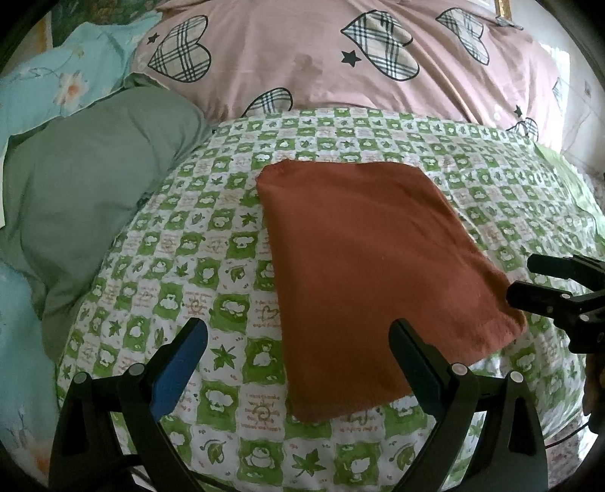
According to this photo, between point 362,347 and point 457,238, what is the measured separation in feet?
0.56

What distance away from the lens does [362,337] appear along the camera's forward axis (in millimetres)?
169

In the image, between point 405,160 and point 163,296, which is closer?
point 163,296

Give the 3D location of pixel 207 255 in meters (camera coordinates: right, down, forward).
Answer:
(-0.115, 0.001, 0.285)

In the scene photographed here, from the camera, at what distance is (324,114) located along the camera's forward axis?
480 mm

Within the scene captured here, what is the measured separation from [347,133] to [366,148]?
2.55 inches

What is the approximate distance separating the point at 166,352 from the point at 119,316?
0.24m

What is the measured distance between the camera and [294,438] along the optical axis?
0.15m

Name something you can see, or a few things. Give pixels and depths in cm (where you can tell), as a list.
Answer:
- green-and-white checked sheet (212, 272): 26.6 cm
- grey-green pillow (82, 181)
- rust-orange cloth (371, 265): 20.8 cm

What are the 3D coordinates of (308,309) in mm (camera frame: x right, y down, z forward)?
(8, 43, 184)

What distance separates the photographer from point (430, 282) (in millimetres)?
193

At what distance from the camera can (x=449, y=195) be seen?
341mm

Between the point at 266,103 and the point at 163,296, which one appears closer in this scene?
the point at 163,296

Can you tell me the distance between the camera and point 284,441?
0.14 meters

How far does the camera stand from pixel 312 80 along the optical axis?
0.43m

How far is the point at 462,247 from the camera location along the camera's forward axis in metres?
0.22

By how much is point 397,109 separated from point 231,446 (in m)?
0.71

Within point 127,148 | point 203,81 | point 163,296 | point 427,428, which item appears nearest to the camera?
point 427,428
